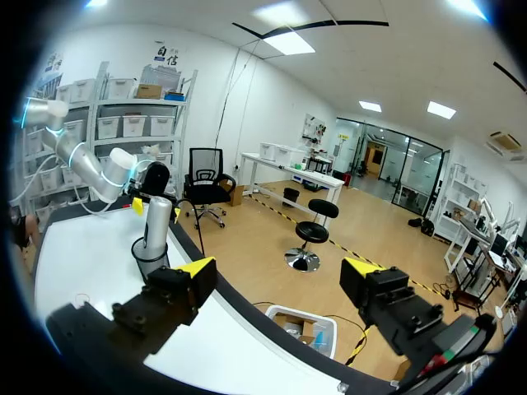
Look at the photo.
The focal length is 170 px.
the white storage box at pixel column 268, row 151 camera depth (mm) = 2356
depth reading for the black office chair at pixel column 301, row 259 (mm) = 1667
